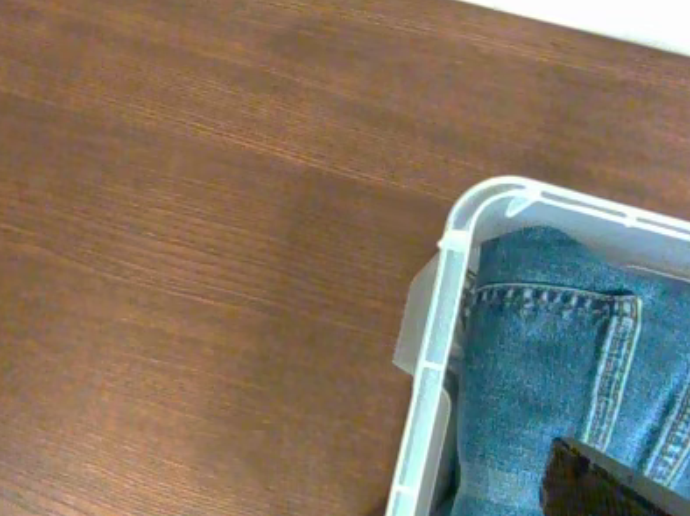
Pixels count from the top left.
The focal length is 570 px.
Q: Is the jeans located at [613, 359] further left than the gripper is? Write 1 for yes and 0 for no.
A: 0
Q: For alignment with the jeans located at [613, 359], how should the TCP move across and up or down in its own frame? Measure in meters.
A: Right: 0.147 meters; down: 0.069 meters.
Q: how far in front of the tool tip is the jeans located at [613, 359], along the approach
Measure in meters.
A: About 0.131 meters.
